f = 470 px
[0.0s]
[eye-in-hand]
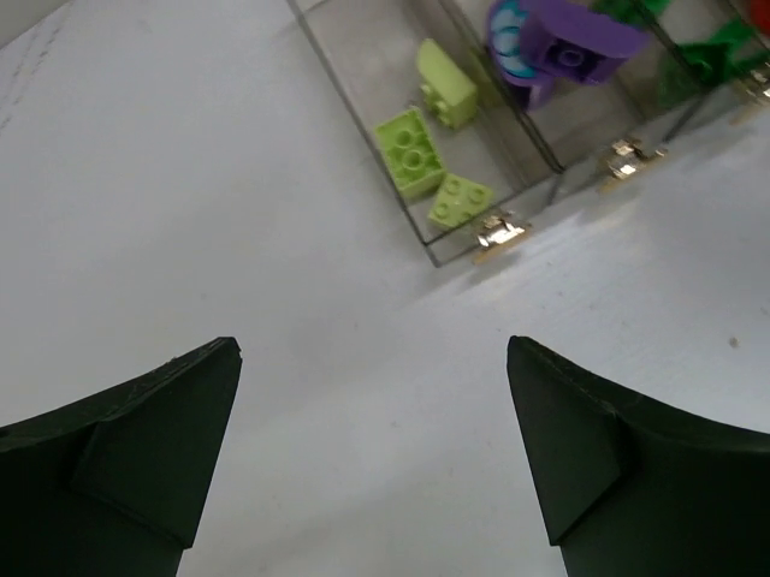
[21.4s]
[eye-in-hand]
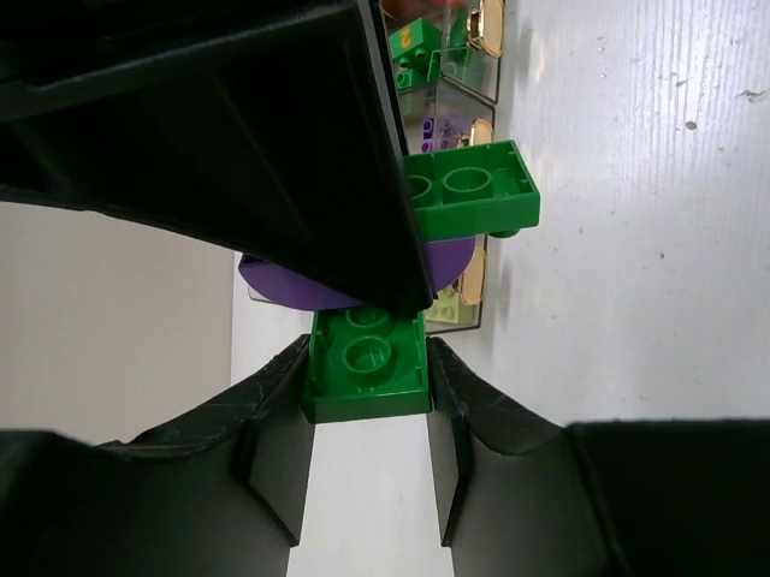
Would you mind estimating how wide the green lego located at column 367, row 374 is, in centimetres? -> About 3.1 cm
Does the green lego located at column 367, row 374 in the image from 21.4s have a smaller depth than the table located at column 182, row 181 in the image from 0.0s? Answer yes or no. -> Yes
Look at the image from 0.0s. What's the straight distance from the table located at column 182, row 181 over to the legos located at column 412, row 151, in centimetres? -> About 18.2 cm
